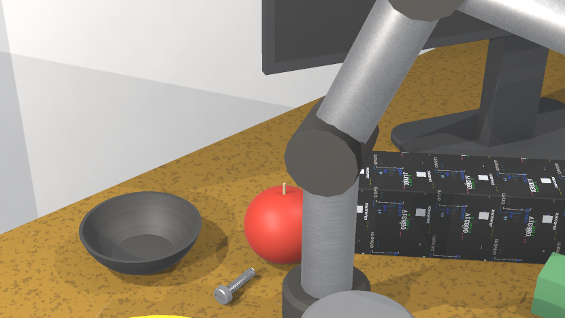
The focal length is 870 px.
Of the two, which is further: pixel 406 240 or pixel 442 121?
pixel 442 121

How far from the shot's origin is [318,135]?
573 mm

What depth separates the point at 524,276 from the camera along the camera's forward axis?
0.735 m

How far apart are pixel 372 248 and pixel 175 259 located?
172 mm

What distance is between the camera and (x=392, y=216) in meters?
0.735

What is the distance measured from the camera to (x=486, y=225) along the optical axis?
2.403 feet

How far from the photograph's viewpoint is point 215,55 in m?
1.183

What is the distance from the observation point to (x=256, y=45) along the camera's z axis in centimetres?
123.0

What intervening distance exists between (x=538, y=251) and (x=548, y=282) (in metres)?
0.071

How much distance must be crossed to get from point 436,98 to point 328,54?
0.292 metres

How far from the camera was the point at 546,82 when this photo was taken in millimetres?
1051

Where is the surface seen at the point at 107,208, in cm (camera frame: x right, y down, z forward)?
(-15.4, 4.4, 76.7)

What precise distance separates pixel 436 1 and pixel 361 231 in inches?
11.47

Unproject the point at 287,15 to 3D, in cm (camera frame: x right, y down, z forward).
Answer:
(0.4, -12.0, 72.3)

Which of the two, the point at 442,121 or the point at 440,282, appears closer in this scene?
the point at 440,282

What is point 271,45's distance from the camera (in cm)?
73.2

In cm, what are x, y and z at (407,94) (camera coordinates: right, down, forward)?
(14.7, -7.5, 102.0)

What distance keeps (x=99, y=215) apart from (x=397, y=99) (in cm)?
40.4

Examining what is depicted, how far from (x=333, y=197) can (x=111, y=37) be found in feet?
1.769

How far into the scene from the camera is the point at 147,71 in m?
1.113
